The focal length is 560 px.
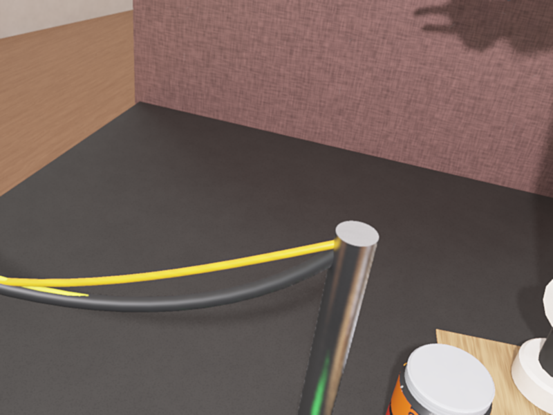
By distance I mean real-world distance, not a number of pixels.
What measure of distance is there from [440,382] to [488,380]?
47 millimetres

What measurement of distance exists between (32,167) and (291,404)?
1897 millimetres

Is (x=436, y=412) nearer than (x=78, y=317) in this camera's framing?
Yes

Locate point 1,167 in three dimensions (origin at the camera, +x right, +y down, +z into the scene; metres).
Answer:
(-1.065, -0.157, 2.172)

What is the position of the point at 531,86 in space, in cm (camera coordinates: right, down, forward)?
(45.3, -21.5, 99.3)

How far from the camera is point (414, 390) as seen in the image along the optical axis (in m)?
0.50

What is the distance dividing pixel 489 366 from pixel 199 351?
1.158 feet

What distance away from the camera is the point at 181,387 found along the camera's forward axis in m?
0.61

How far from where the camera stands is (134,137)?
3.583 feet

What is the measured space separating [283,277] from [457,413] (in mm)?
239

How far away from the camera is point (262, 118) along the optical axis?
3.859ft

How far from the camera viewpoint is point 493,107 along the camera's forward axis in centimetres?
103.0

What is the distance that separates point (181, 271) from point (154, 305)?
0.108ft

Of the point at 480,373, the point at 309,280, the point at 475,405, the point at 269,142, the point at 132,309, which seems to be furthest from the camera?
the point at 269,142

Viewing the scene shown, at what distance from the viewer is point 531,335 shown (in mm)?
743

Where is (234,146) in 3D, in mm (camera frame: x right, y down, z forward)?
(-83, -119, 1107)

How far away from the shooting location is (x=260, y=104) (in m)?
1.16

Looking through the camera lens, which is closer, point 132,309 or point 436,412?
point 132,309

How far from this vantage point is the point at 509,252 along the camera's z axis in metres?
0.90

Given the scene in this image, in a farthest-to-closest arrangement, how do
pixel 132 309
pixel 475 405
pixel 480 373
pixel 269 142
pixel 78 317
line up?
pixel 269 142 > pixel 78 317 > pixel 480 373 > pixel 475 405 > pixel 132 309

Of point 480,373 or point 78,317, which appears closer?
point 480,373

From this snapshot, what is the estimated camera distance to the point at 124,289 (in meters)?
0.73

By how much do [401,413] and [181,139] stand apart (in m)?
0.74
